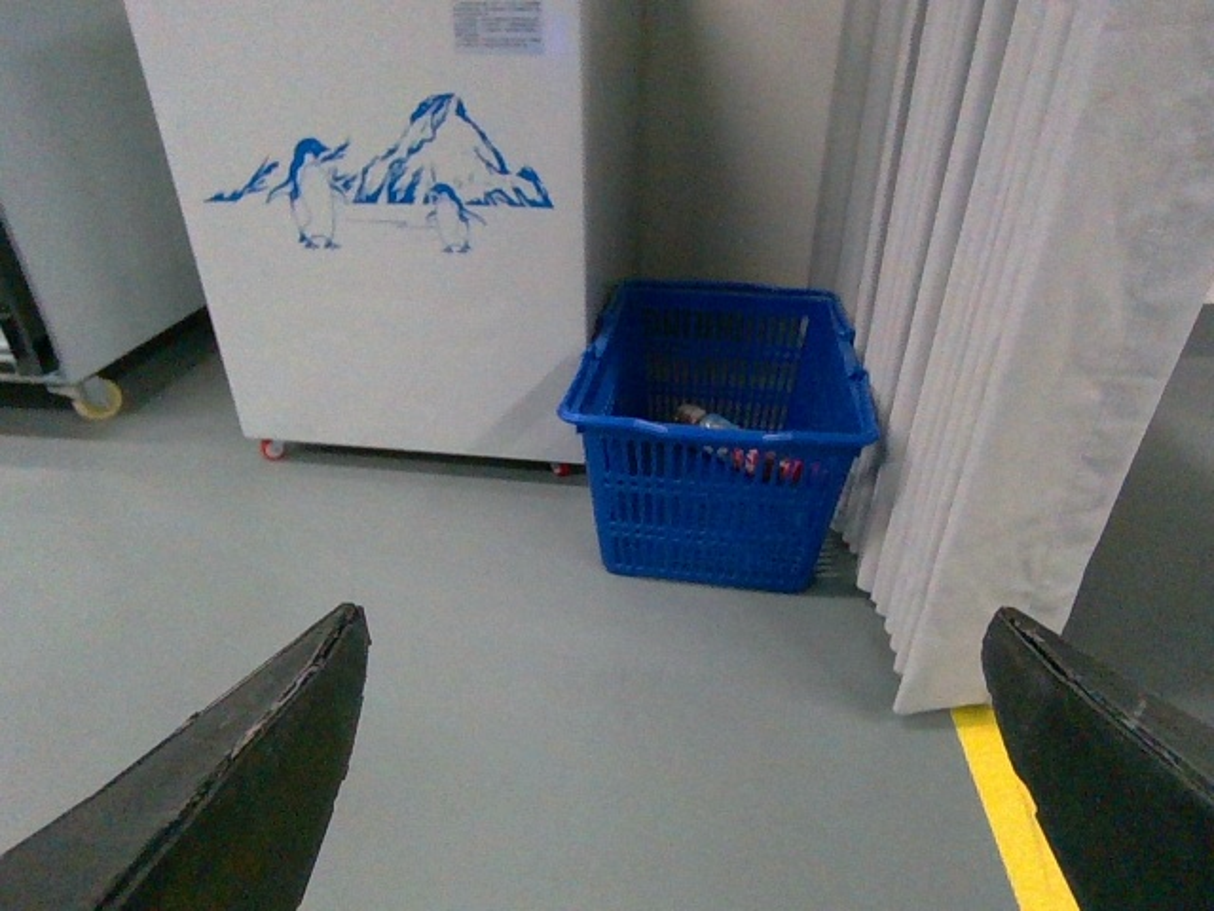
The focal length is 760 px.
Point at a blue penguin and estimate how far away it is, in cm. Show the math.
Position in the image: (310, 185)
Edge pixels: (299, 240), (314, 139)
Apparent size = √((314 − 299)² + (240 − 139)²) = 102 px
True size ≈ 12.0 cm
Depth = focal length × true size ÷ apparent size = 760 × 12.0 ÷ 102 = 89.4 cm
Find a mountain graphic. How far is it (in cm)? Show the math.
Position in the image: (441, 150)
Edge pixels: (452, 188), (454, 95)
Apparent size = √((454 − 452)² + (188 − 95)²) = 93 px
True size ≈ 9.5 cm
Depth = focal length × true size ÷ apparent size = 760 × 9.5 ÷ 93 = 77.6 cm
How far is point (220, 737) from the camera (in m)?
0.074
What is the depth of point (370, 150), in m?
0.836
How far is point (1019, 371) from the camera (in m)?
0.546
